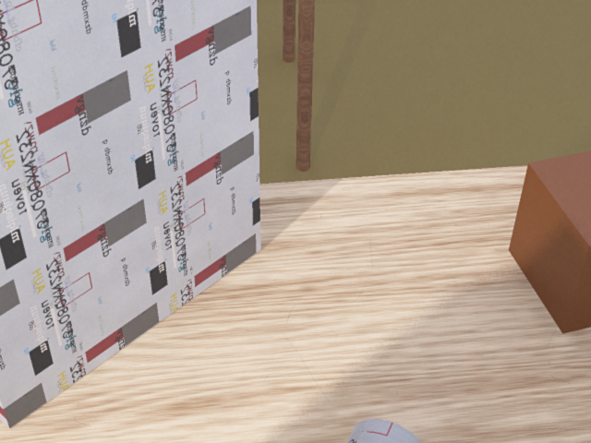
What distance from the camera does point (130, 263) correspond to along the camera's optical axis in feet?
1.446

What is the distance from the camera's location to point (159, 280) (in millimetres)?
463

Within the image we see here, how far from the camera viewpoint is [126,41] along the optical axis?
1.219 ft

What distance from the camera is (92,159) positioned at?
1.277 ft

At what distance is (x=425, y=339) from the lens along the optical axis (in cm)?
47.6

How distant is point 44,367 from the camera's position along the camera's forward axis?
43.2 centimetres

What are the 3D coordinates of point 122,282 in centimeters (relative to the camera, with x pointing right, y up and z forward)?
(-7.8, -2.8, 44.3)

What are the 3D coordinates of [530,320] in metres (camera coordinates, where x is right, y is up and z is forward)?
(0.116, -0.049, 0.485)

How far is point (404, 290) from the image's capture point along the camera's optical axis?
0.499 m

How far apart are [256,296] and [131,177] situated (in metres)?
0.112

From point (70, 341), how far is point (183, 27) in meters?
0.149

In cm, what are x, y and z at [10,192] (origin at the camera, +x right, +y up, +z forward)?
(-10.6, 1.1, 36.5)

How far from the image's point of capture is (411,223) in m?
0.535

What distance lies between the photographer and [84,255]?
41.4cm
